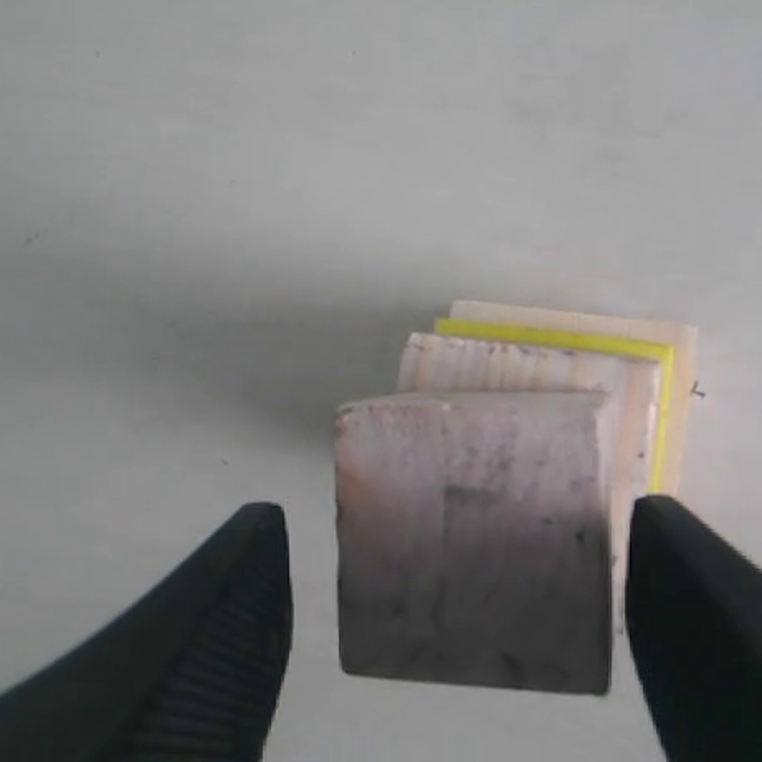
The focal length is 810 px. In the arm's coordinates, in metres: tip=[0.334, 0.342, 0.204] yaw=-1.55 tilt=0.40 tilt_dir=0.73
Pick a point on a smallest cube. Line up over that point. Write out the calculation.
Smallest cube: at (475, 539)
Spot straight below the gripper: (459, 563)
Offset right in the image ≈ 0.002 m
Offset up in the image ≈ 0.003 m
Image right, in the arm's axes = (cos(yaw), sin(yaw)) = (cos(-1.55), sin(-1.55)) = (0.021, -1.000)
Image up, in the arm's axes = (-sin(yaw), cos(yaw)) = (1.000, 0.021)
Move = offset right × image right + offset up × image up = 0.002 × (0.021, -1.000) + 0.003 × (1.000, 0.021) = (0.003, -0.002) m
Target = tip + move = (0.334, 0.342) + (0.003, -0.002) = (0.337, 0.340) m
Length of the move = √(0.003² + (-0.002)²) = 0.004 m
Lined up already (within 0.02 m)? 0.004 < 0.02, so yes
